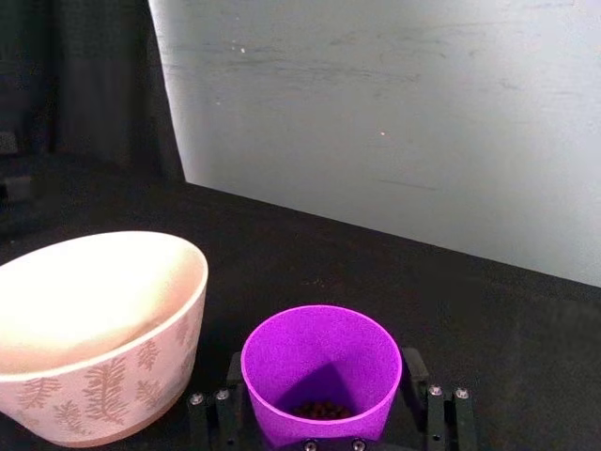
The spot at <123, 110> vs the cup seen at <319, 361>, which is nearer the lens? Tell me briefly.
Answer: The cup seen at <319, 361> sits closer.
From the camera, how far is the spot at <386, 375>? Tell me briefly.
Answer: I'd say 14.8 cm.
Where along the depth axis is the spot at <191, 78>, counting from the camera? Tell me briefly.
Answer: Somewhere near 89.0 cm.
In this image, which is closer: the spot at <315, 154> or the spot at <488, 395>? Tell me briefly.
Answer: That's the spot at <488, 395>.
